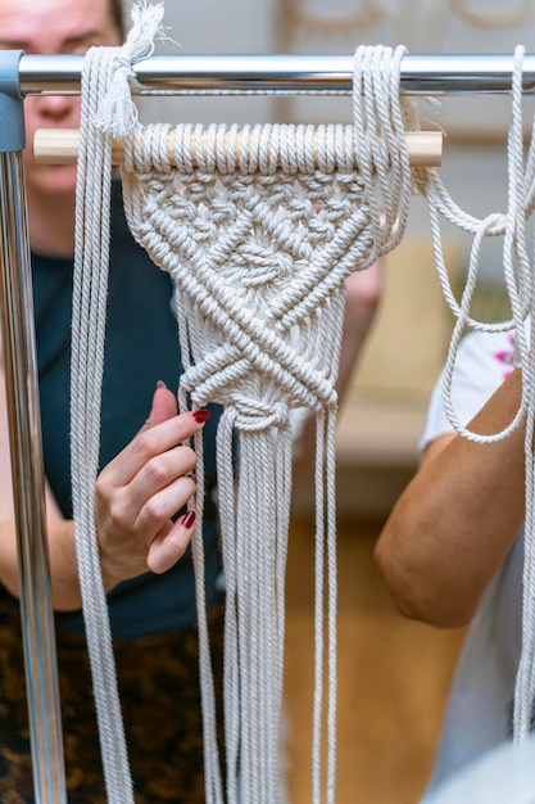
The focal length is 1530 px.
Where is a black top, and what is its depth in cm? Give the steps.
Location: (121, 411)
Edges: (117, 184), (155, 631)
Span in pixels = sqrt((155 - 117)**2 + (631 - 184)**2) = 449 px
True span ~ 38.9 cm
Depth = focal length * true span / span in pixels = 1530 * 38.9 / 449 = 132.6 cm
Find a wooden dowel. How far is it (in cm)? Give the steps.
Location: (68, 148)
Edges: (33, 148), (441, 148)
Span in pixels = 441 - 33 = 408 px
True span ~ 30.8 cm
Depth = focal length * true span / span in pixels = 1530 * 30.8 / 408 = 115.5 cm
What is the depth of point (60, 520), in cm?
133.3
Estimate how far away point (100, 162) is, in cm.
115.5
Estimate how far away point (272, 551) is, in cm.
125.5
